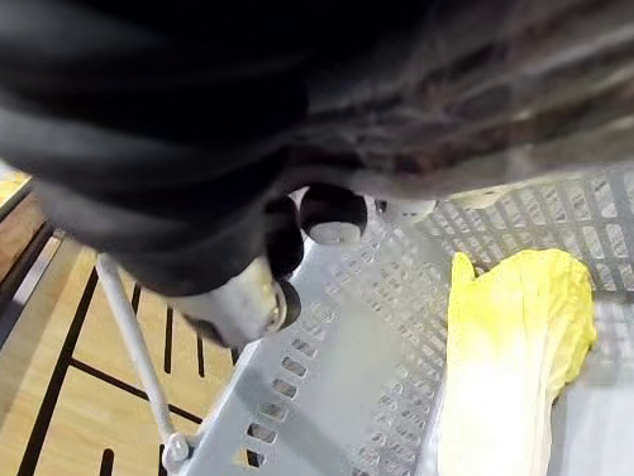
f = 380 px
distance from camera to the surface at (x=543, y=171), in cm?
~6.5 cm

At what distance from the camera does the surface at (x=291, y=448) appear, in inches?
~8.2 in

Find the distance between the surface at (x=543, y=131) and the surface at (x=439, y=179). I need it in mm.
~19 mm

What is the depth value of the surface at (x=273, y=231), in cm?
~9.7 cm

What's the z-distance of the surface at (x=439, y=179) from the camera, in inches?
~2.8 in

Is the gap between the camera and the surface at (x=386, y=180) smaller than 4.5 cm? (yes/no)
no

